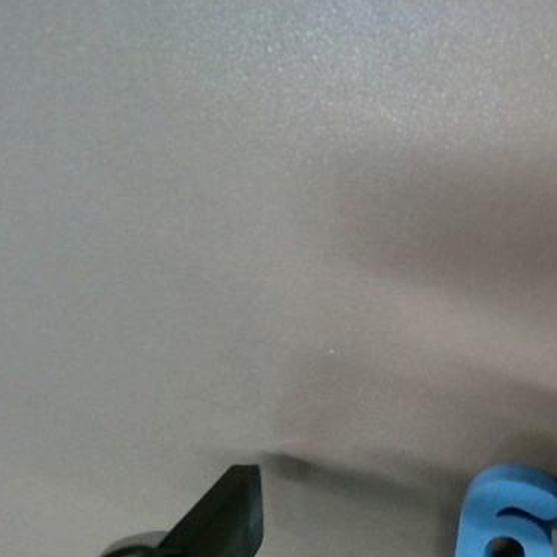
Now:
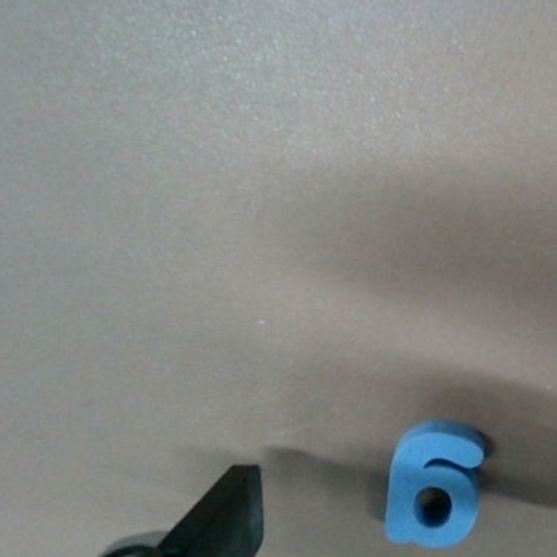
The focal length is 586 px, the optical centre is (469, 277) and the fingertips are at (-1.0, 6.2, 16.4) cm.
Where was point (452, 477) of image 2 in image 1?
[526, 528]
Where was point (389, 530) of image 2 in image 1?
out of view
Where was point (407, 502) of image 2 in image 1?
[477, 549]
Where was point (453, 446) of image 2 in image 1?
[529, 496]
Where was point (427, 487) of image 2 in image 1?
[499, 537]
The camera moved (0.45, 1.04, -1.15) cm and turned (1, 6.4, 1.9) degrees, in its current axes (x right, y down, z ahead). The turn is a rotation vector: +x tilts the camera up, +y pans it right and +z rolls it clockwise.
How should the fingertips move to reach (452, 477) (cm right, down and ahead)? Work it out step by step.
Match in image 1: (526, 528)
Lens distortion: small
Without the rotation = (526, 528) rotated by (-1, -6.4, -1.9) degrees = (469, 538)
Disparity in y = 538 - 477 = 61 px
Pixels from centre = 538 - 277 = 261 px
Depth = (focal length * move down - pixels from centre * move ahead) / disparity = (586 * 1.04 - 261 * (-1.15)) / 61 = (609.44 - (-300.15)) / 61 = 909.59 / 61 = 14.9 cm
Right of the camera = (x - centre x) * depth / focal length = (452 - 469) * 14.9 / 586 = -0.4 cm
Down from the camera = (y - centre y) * depth / focal length = (477 - 277) * 14.9 / 586 = 5.1 cm
From the fingertips = (right, down, depth) - fingertips = (-0.4, 5.1, 14.9) - (-1.0, 6.2, 16.4) = (0.6, -1.1, -1.5) cm
Would the fingertips close on that exact spot? maybe
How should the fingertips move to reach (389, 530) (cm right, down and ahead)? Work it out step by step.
Match in image 1: out of view, so can't triangulate
Depth by eye: about 15.1 cm
Right of the camera = (x - centre x) * depth / focal length = (389 - 469) * 15.1 / 586 = -2.1 cm
Down from the camera = (y - centre y) * depth / focal length = (530 - 277) * 15.1 / 586 = 6.5 cm
From the fingertips = (right, down, depth) - fingertips = (-2.1, 6.5, 15.1) - (-1.0, 6.2, 16.4) = (-1.1, 0.3, -1.3) cm
Would the fingertips close on that exact spot? yes
